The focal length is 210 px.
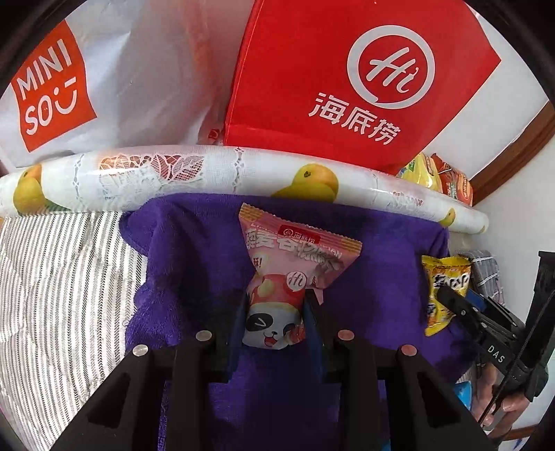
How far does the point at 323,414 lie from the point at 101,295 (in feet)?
0.639

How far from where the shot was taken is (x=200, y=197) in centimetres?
13.6

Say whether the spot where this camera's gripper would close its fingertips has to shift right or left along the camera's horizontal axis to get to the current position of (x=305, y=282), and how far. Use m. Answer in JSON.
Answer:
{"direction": "right", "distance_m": 0.018}

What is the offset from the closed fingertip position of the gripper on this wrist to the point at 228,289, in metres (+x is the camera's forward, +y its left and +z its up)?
(0.015, 0.032, 0.000)

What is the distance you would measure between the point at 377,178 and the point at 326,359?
0.169 metres

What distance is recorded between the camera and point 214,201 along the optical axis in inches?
5.51

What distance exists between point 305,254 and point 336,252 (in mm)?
21

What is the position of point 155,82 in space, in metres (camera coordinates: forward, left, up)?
(0.098, 0.080, 0.108)

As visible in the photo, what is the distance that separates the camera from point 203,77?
0.133 meters

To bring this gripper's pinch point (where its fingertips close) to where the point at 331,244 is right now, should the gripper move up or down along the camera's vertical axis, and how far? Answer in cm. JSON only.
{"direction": "up", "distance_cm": 3.2}

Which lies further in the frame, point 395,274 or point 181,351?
point 395,274

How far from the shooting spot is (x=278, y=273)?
0.115 m

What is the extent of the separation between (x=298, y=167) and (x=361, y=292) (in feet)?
0.406

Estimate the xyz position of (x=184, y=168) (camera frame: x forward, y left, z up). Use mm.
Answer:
(124, 58, 47)

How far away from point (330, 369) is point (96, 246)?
0.183 meters

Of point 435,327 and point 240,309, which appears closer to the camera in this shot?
point 240,309

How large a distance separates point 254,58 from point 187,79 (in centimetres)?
5.5

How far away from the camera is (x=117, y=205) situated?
0.415 ft

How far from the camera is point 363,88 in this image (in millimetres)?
129

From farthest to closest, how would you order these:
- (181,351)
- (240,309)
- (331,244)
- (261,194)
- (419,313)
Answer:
(419,313) → (261,194) → (331,244) → (240,309) → (181,351)

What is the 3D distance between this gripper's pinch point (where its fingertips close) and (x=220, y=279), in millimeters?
41

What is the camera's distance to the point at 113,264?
0.433ft

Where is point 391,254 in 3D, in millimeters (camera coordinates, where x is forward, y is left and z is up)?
(212, -132, -15)

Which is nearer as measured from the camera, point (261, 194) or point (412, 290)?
point (261, 194)

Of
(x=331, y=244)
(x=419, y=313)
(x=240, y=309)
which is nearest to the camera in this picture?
(x=240, y=309)

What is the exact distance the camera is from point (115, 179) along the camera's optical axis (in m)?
0.111

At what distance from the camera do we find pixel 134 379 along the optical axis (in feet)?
0.154
